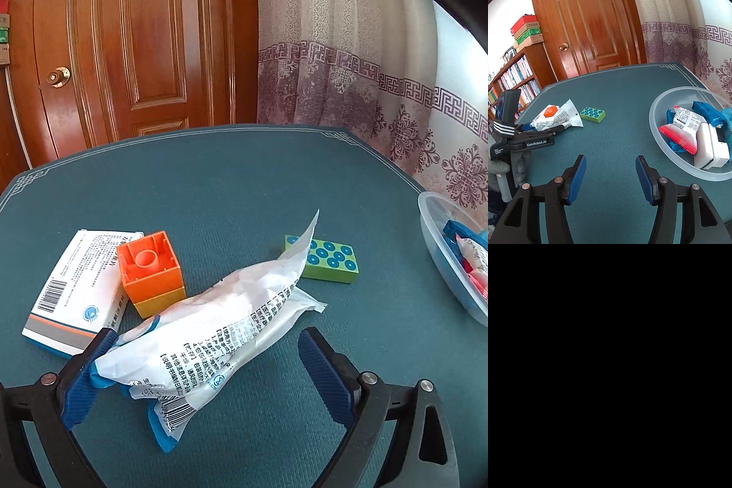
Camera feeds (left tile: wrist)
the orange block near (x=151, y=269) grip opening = 3.1 centimeters
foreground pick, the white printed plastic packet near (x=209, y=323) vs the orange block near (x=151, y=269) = the white printed plastic packet
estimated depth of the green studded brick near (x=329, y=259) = 15.5 centimeters
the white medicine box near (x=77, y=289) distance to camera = 13.6 centimeters
